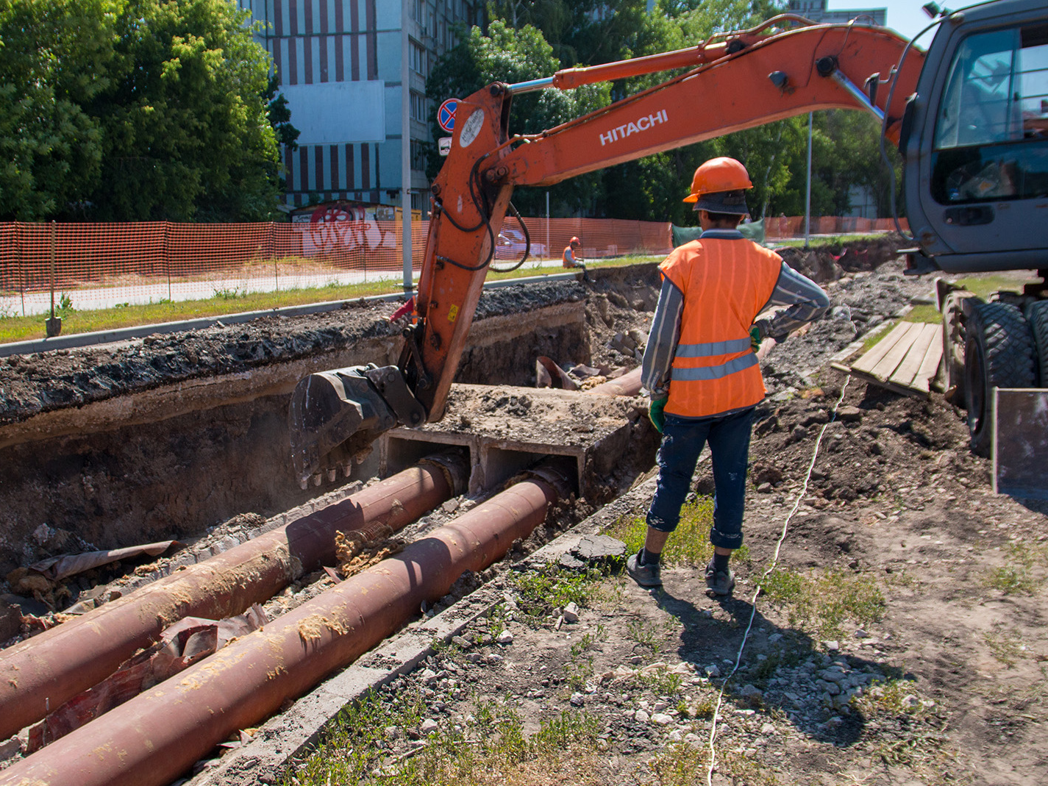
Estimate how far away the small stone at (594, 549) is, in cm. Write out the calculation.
Opposite edges: (570, 551), (626, 544)
Actual size ≈ 30.7 cm
Apparent size = √((626 - 570)² + (551 - 544)²) = 56 px
Focal length ≈ 840 px
Depth = focal length · actual size / apparent size = 840 · 30.7 / 56 = 460.5 cm
